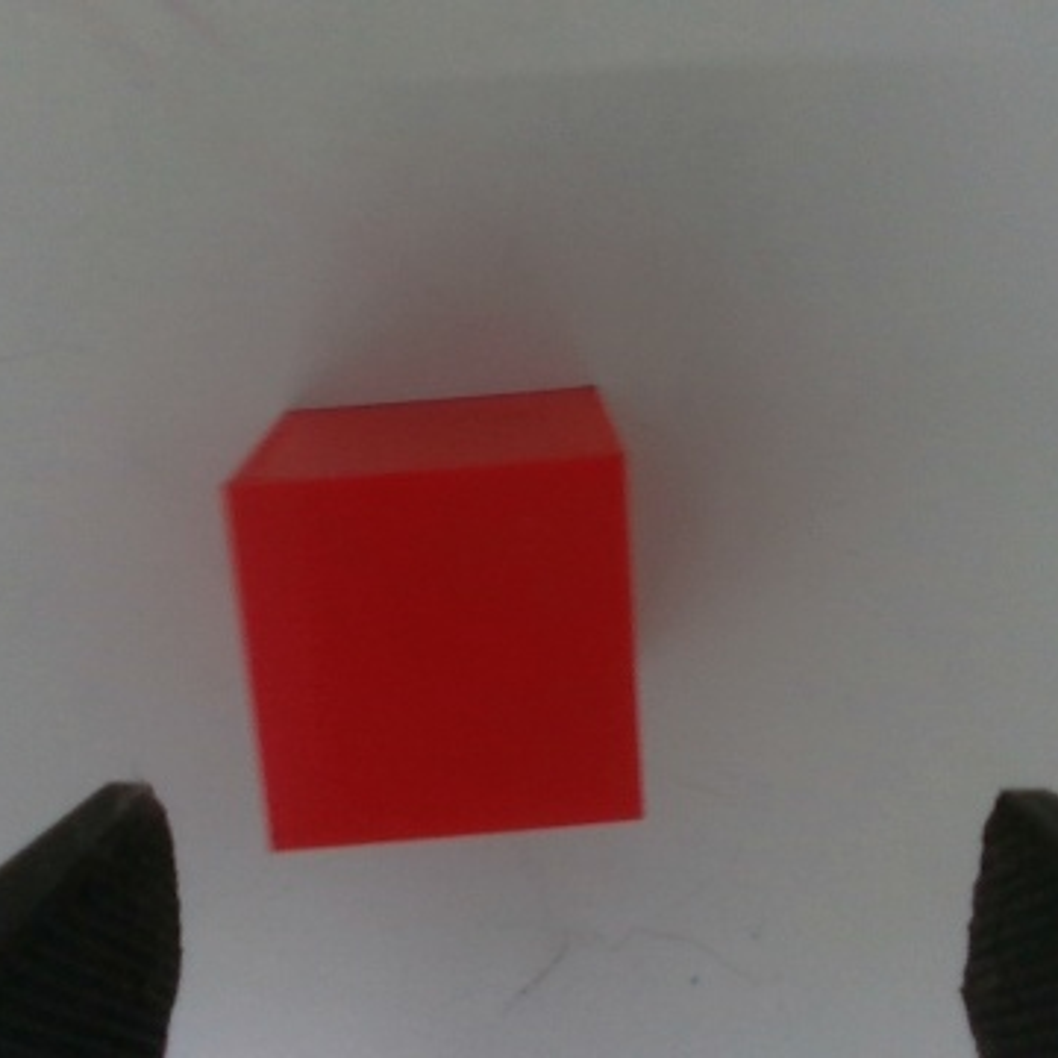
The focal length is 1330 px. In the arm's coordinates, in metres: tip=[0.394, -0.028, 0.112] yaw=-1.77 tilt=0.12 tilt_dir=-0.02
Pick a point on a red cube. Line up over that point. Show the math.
Red cube: pixel (436, 621)
Where the gripper would land: (566, 695)
Error right in the image ~ -0.015 m
Error up in the image ~ 0.010 m
Image right, in the arm's axes = (cos(yaw), sin(yaw)) = (cos(-1.77), sin(-1.77)) = (-0.198, -0.980)
Image up, in the arm's axes = (-sin(yaw), cos(yaw)) = (0.980, -0.198)
Move = error right * image right + error up * image up = -0.015 * (-0.198, -0.980) + 0.010 * (0.980, -0.198) = (0.013, 0.013) m
Goal = tip + move = (0.394, -0.028) + (0.013, 0.013) = (0.407, -0.015) m
Length of the move = sqrt(0.013**2 + 0.013**2) = 0.018 m
Already lined up (within 0.02 m)? 0.018 < 0.02, so yes
